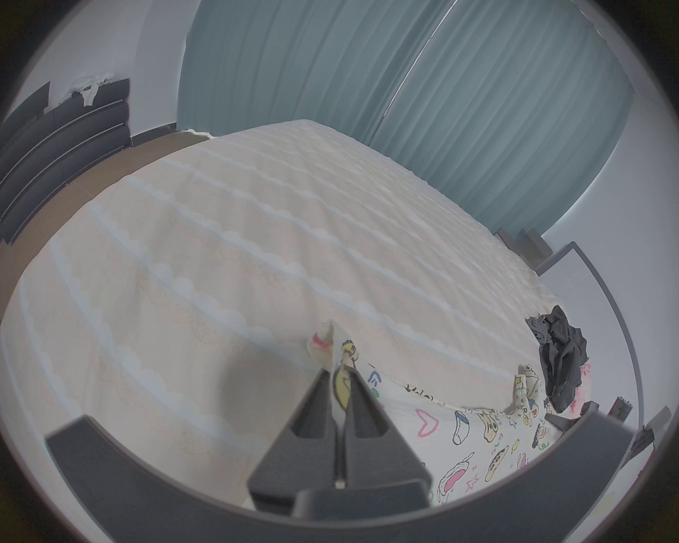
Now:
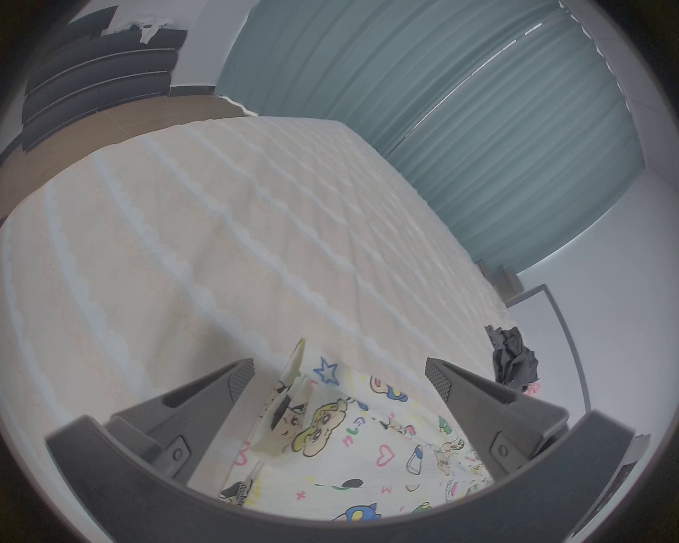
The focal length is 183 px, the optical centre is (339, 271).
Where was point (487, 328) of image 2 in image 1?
[528, 321]
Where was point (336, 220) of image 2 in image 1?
[285, 269]
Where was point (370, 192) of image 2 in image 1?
[348, 194]
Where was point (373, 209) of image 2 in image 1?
[353, 221]
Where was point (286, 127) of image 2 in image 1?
[223, 147]
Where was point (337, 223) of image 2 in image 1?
[286, 275]
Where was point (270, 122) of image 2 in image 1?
[202, 149]
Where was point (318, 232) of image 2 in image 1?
[249, 308]
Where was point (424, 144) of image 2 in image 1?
[407, 118]
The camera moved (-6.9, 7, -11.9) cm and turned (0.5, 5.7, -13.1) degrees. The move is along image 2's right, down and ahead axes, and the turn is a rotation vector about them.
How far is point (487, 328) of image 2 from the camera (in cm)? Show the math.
Same point in image 1: (528, 321)
Lens distortion: too large to triangulate
Estimated depth ~ 58.7 cm
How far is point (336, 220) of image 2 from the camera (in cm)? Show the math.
Same point in image 1: (285, 269)
Lens distortion: small
Without the rotation = (285, 269) rotated by (-0.5, -5.7, 13.1) degrees = (266, 256)
Shift in x = 266 - 336 = -70 px
Pixels from centre = 266 - 339 = -73 px
Depth = (focal length * move right - pixels from centre * move ahead) / shift = (183 * (-6.9) - (-73) * (-11.9)) / (-70) = (-1262.7 - 868.7) / (-70) = -2131.4 / (-70) = 30.4 cm
